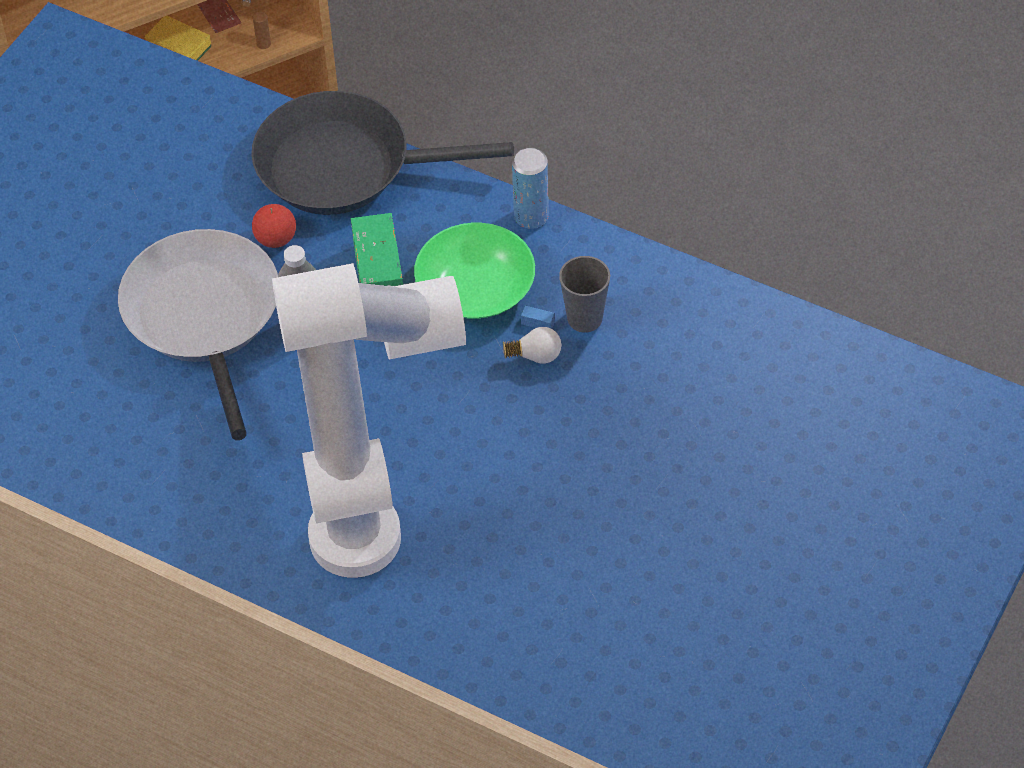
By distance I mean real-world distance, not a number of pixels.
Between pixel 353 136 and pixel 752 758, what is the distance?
48.65 inches

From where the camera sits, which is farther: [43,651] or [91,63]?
[91,63]

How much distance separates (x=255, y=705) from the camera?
12.092ft

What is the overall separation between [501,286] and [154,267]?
0.52 metres

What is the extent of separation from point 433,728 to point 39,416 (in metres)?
0.80

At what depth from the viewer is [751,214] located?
5.18 m

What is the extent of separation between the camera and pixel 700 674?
3519 millimetres

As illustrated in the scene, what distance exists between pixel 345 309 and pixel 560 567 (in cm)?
54.1

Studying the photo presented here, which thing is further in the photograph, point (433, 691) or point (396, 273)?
point (396, 273)

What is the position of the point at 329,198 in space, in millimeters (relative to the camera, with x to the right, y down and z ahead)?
(-281, -286, 4023)

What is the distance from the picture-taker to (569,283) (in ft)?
12.60

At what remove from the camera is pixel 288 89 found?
509.0 centimetres

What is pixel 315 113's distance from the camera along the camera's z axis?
13.479ft

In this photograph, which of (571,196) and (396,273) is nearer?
(396,273)

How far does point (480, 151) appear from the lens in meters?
3.99

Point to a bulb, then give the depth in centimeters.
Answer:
[535, 346], 379.4 centimeters

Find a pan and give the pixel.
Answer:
(341, 151)

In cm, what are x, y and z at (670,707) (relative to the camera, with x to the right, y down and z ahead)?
(21.2, 43.3, 349.0)

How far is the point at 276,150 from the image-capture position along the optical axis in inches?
160.73
